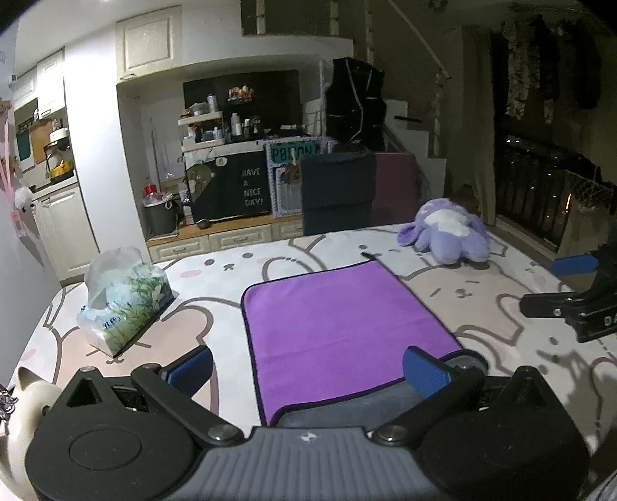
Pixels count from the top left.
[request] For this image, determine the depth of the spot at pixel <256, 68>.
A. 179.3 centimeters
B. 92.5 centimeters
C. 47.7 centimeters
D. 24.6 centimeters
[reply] A. 179.3 centimeters
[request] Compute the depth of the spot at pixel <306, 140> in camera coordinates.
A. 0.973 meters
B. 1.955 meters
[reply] B. 1.955 meters
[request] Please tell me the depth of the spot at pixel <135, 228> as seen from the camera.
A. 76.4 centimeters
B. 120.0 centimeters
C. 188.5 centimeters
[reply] C. 188.5 centimeters
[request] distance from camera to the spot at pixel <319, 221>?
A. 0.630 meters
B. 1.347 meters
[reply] B. 1.347 meters
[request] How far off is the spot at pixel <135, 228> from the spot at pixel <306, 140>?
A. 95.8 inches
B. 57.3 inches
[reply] B. 57.3 inches
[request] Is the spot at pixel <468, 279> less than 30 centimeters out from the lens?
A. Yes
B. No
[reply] B. No
